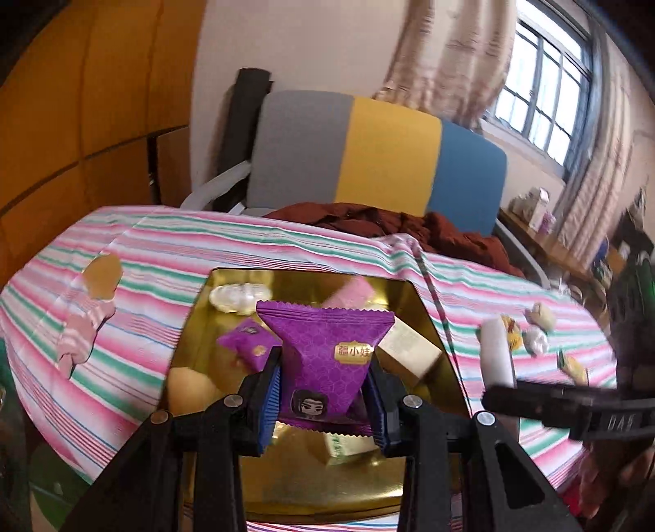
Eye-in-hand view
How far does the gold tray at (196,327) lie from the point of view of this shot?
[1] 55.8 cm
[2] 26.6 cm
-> 2
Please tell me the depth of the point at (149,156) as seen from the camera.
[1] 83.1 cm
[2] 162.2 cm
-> 1
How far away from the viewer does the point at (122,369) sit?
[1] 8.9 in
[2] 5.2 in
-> 1
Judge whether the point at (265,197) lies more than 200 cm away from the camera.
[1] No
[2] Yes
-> 1
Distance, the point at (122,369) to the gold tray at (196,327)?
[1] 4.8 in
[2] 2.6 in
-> 1
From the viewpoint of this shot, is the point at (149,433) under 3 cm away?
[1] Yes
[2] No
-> 2
